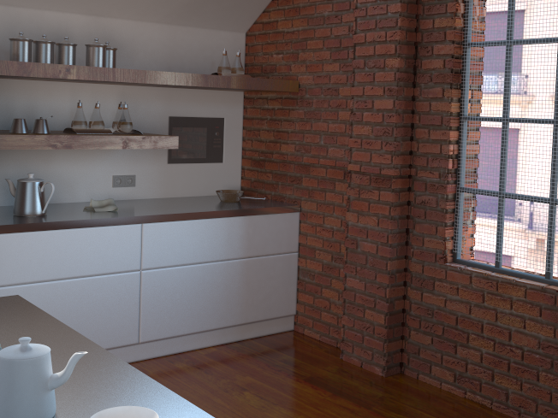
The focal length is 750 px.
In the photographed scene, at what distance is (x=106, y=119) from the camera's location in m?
4.97

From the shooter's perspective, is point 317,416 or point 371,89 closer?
point 317,416

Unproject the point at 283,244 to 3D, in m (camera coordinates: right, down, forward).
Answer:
(0.03, 0.23, 5.08)

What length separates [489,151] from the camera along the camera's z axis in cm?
763

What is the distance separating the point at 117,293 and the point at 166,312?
352 mm

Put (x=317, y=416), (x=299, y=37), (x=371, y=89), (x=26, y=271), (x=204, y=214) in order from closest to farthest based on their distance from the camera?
(x=317, y=416) < (x=26, y=271) < (x=371, y=89) < (x=204, y=214) < (x=299, y=37)

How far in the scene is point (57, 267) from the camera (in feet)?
13.7

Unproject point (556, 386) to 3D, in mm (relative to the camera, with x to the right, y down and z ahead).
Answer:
(1334, 852, 3633)

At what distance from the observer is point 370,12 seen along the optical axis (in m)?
4.30

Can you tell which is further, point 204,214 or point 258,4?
point 258,4

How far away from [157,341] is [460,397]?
70.5 inches

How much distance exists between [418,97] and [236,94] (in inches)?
68.4

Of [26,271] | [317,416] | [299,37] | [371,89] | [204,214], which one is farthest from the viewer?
[299,37]

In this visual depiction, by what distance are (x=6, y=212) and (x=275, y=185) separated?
5.93ft

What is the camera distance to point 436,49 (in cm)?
409

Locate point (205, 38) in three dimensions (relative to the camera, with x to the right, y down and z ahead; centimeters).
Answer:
(-52, -122, 533)

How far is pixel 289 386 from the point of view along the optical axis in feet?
13.8

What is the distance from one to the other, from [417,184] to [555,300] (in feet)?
3.38

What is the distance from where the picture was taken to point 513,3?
378 centimetres

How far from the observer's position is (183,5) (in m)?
5.01

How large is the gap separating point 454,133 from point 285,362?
5.56 ft

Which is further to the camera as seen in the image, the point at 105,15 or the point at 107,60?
the point at 105,15

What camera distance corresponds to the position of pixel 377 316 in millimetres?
4397
